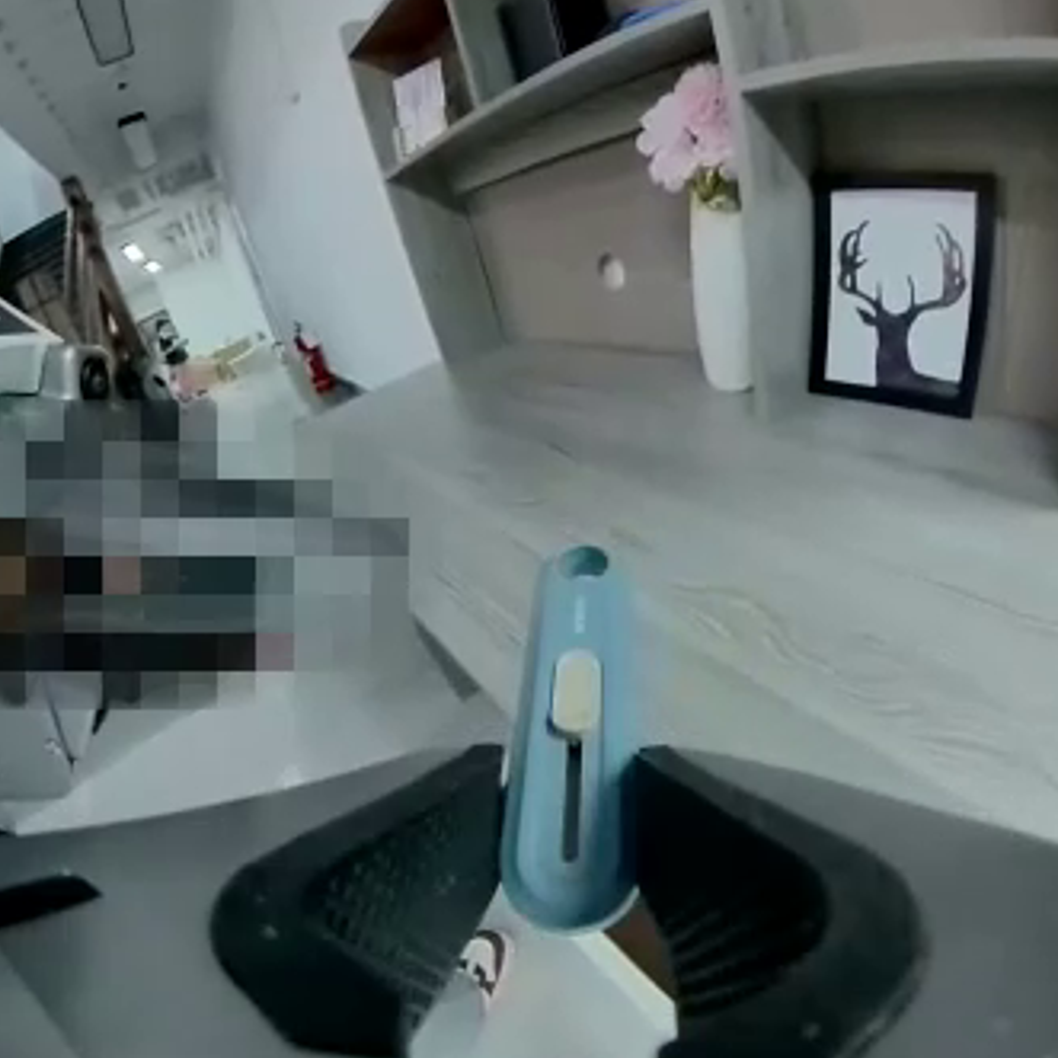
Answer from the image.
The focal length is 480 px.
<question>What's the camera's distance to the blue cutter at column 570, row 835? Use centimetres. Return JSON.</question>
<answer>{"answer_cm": 9.8}</answer>
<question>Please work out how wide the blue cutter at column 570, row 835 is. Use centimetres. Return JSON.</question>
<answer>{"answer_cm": 2.9}</answer>
